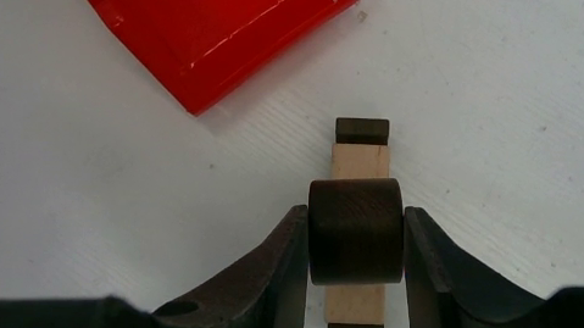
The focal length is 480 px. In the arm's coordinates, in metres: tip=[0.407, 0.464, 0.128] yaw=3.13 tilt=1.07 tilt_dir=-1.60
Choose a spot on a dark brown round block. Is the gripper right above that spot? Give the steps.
Dark brown round block: at (355, 231)
Where the gripper would land: (360, 206)
Error right in the image: about -0.002 m
Error up in the image: about -0.007 m
Image right, in the arm's axes = (cos(yaw), sin(yaw)) = (cos(3.13), sin(3.13)) = (-1.000, 0.012)
Image up, in the arm's axes = (-sin(yaw), cos(yaw)) = (-0.012, -1.000)
Move = error right * image right + error up * image up = -0.002 * (-1.000, 0.012) + (-0.007) * (-0.012, -1.000) = (0.002, 0.007) m
Target = tip + move = (0.407, 0.464) + (0.002, 0.007) = (0.409, 0.471) m
Length of the move = sqrt(0.002^2 + 0.007^2) = 0.007 m
Lined up (within 0.02 m)? 0.007 < 0.02, so yes
